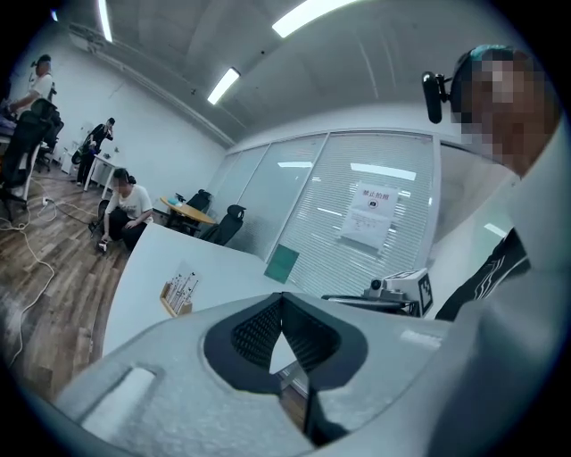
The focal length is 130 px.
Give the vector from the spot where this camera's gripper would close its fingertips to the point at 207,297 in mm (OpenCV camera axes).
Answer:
(-295, 215, 320)

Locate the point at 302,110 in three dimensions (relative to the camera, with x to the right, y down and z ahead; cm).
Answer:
(33.5, -218.4, 206.5)

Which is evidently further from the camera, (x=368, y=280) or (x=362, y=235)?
(x=362, y=235)

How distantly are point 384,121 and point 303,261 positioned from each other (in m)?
1.696

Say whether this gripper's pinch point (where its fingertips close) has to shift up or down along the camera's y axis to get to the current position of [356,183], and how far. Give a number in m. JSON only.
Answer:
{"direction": "up", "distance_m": 0.418}

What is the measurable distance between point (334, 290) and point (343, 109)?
2230 mm

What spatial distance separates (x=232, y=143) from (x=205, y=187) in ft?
5.405

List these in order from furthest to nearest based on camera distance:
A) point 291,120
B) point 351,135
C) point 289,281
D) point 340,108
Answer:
1. point 291,120
2. point 340,108
3. point 351,135
4. point 289,281

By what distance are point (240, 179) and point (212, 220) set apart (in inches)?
36.49

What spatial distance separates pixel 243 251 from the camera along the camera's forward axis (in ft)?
5.362

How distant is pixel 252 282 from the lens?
0.761 m

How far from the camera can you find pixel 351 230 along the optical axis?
0.937m

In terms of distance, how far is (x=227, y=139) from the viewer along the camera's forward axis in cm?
346.3

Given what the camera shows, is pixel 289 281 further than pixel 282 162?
No

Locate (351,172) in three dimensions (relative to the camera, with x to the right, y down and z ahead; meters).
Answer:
(0.611, -0.483, 1.096)

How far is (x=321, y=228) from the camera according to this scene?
1105 mm

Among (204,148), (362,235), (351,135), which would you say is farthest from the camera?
(204,148)

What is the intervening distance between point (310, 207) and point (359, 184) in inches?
18.91

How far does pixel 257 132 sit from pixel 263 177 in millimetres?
1865

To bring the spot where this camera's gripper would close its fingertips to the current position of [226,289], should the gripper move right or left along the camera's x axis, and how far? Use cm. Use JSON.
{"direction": "left", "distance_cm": 27.2}

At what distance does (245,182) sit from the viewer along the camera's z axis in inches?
87.73

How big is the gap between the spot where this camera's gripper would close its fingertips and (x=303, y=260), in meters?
1.038

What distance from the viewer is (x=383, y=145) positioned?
3.218 feet

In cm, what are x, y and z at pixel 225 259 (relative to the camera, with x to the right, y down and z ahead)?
(-41.7, 23.5, 89.7)

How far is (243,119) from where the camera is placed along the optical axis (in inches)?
134.96

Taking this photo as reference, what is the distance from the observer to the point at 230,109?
3187 millimetres

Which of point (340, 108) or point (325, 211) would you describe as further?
point (340, 108)
